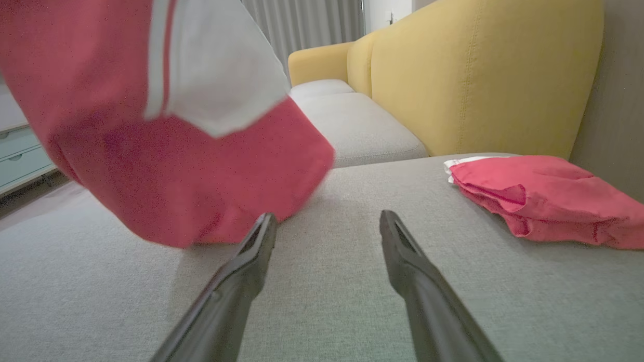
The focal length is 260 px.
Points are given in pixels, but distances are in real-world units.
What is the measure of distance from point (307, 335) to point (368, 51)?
168.9 cm

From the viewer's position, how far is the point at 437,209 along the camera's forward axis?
30.0 cm

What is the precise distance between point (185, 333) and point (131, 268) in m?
0.286

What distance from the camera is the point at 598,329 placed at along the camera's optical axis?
0.156 meters

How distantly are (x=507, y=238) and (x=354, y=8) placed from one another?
12.234 ft

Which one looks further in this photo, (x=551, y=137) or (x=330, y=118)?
(x=330, y=118)

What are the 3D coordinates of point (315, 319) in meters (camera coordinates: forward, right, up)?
(0.193, -0.005, -0.108)

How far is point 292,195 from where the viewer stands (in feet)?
0.997

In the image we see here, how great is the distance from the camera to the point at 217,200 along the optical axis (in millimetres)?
260

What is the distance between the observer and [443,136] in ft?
2.085

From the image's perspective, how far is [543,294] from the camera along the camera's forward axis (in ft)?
0.606

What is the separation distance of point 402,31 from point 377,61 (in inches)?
17.63

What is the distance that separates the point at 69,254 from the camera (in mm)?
320

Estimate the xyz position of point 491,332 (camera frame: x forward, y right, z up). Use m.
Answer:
(0.166, 0.118, -0.105)

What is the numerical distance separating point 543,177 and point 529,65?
1.257ft

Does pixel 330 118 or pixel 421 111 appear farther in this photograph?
pixel 330 118

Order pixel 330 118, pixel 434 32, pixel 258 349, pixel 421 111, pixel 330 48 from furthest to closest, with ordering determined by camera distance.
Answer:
pixel 330 48 → pixel 330 118 → pixel 421 111 → pixel 434 32 → pixel 258 349

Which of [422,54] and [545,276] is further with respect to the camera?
[422,54]

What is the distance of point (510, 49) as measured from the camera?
500mm

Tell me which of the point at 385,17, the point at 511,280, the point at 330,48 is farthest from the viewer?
the point at 330,48

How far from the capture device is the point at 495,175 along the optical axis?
0.286 meters

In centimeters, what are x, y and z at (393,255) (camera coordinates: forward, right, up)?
(8.6, 2.4, -2.5)

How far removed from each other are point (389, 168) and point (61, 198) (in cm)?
226.4
